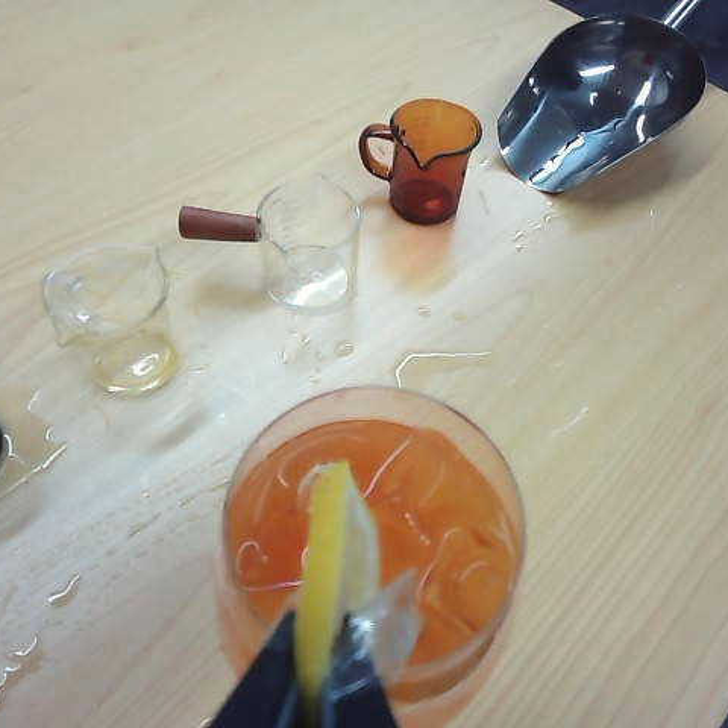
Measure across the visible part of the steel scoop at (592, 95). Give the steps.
True size ≈ 16.9 cm
Opposite edges: (502, 151), (684, 39)
Size in pixels = √((684 − 502)² + (151 − 39)²) = 214 px
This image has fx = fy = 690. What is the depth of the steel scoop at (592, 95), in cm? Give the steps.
Depth = focal length × true size / size in pixels = 690 × 16.9 / 214 = 54.5 cm
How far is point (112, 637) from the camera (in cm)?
31.2
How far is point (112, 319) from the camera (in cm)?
41.3
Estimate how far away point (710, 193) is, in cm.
52.0
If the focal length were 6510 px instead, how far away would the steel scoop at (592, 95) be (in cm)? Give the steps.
Depth = focal length × true size / size in pixels = 6510 × 16.9 / 214 = 514.1 cm
